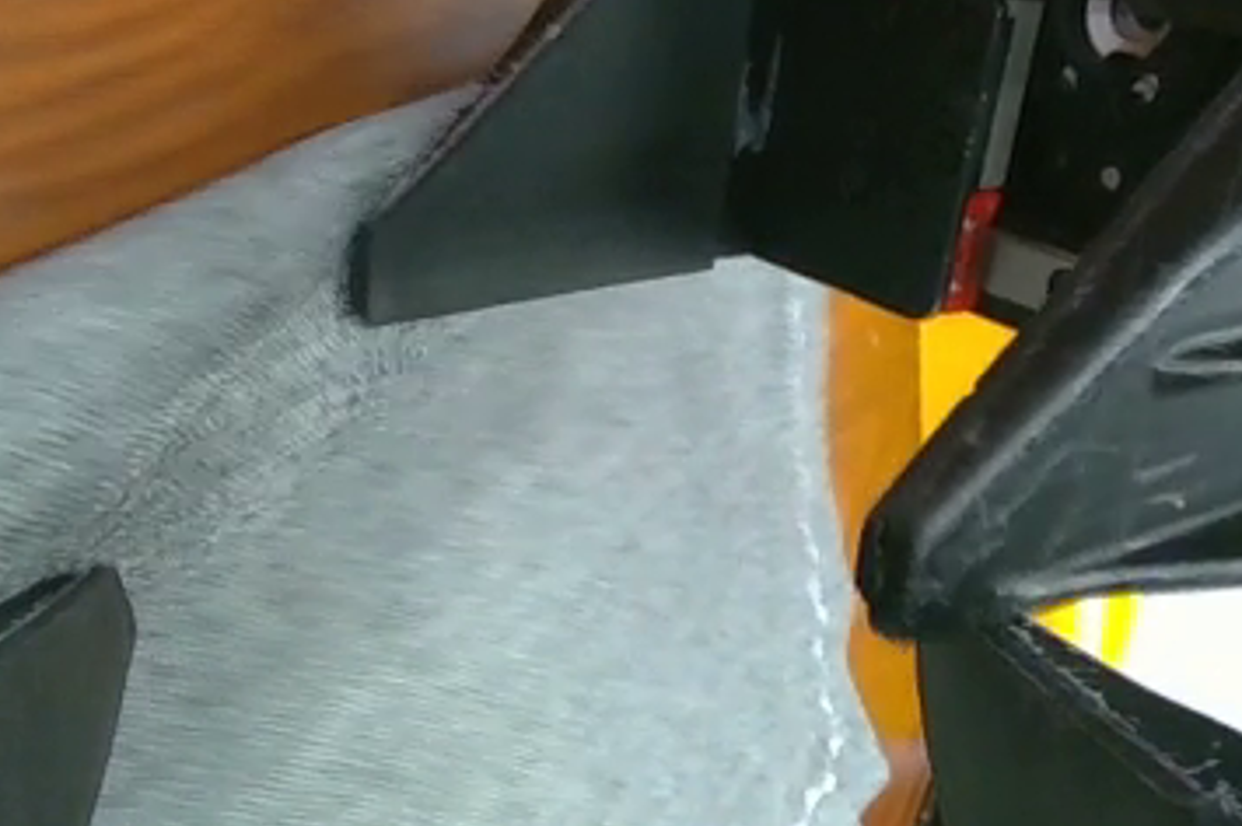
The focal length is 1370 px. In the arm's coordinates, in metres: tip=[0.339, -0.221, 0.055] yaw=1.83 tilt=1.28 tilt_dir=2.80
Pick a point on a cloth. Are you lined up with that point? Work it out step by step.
Cloth: at (495, 761)
Going straight down, the gripper lands at: (196, 593)
Offset right in the picture ≈ 0.078 m
Offset up in the picture ≈ -0.034 m
Picture right, in the arm's axes = (cos(yaw), sin(yaw)) = (cos(1.83), sin(1.83)) = (-0.256, 0.967)
Picture up, in the arm's axes = (-sin(yaw), cos(yaw)) = (-0.967, -0.256)
Move = offset right × picture right + offset up × picture up = 0.078 × (-0.256, 0.967) + (-0.034) × (-0.967, -0.256) = (0.013, 0.084) m
Goal = tip + move = (0.339, -0.221) + (0.013, 0.084) = (0.352, -0.137) m
Length of the move = √(0.013² + 0.084²) = 0.085 m
Lined up (within 0.02 m)? 0.085 ≥ 0.02, so no
